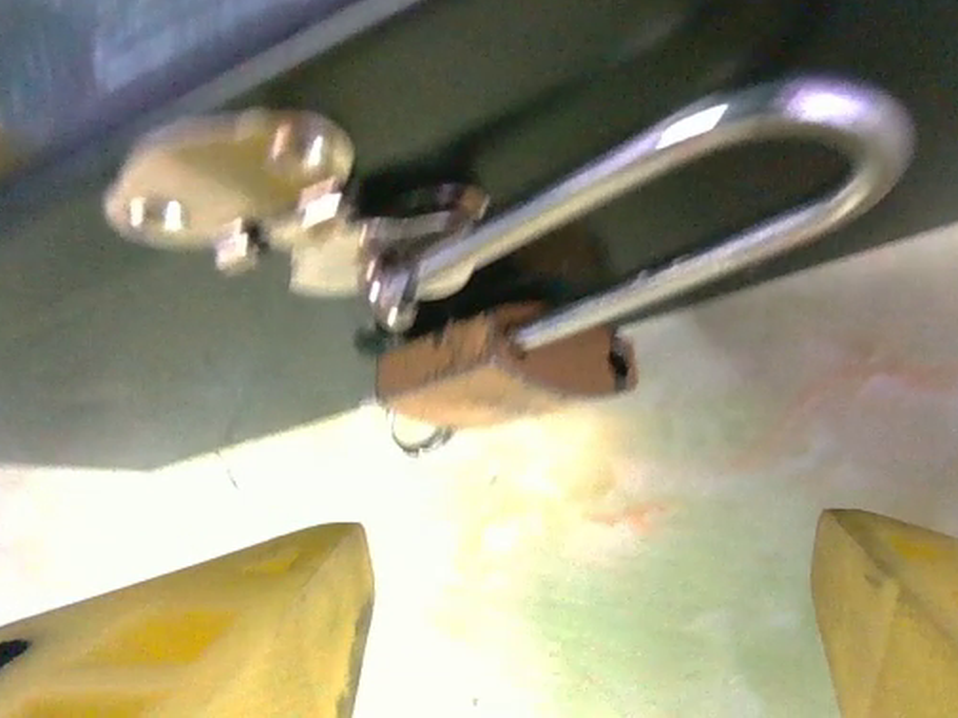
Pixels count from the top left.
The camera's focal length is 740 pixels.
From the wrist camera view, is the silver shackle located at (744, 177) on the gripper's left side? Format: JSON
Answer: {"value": false}
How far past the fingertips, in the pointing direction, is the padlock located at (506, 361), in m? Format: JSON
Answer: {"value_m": 0.011}
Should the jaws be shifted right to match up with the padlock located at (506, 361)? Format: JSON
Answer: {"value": false}
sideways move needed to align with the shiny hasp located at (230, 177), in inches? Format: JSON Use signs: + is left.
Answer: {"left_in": 1.2}
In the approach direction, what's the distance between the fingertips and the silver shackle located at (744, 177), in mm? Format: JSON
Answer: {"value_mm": 6}
